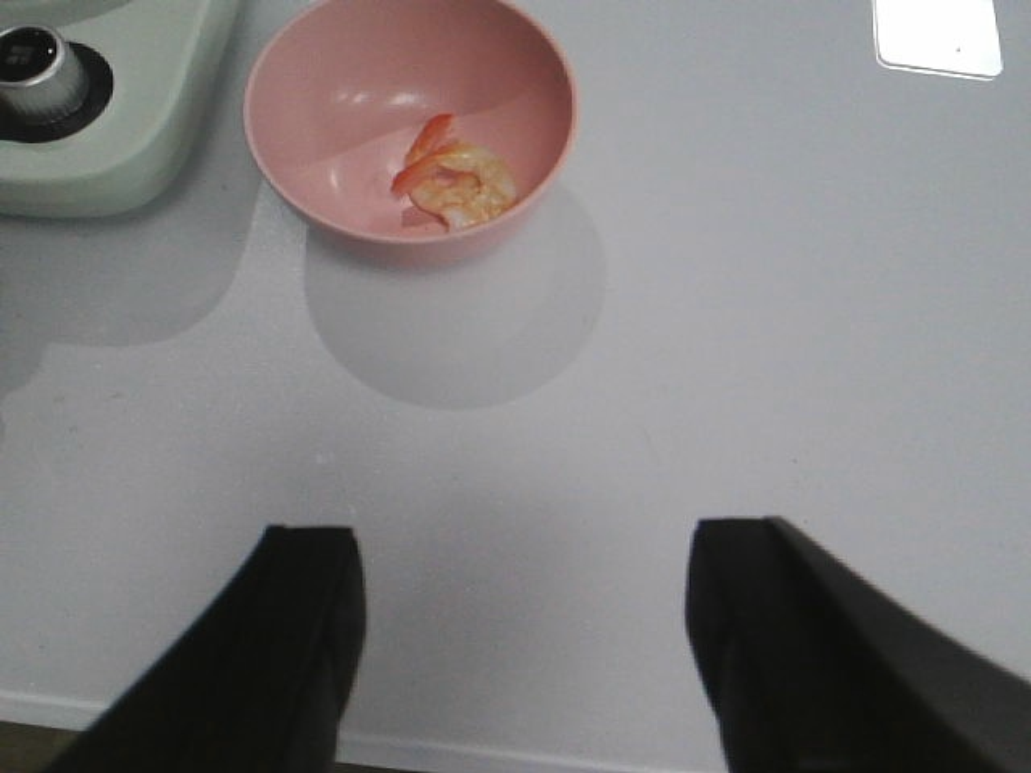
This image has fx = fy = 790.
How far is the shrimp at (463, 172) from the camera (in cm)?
36.1
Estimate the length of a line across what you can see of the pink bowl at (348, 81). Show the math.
Actual size ≈ 12.8 cm
Opposite edges: (245, 131), (572, 131)
Size in the image = 572 - 245 = 327 px
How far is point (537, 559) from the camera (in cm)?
31.1
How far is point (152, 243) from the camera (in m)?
0.358
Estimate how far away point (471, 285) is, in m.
0.357
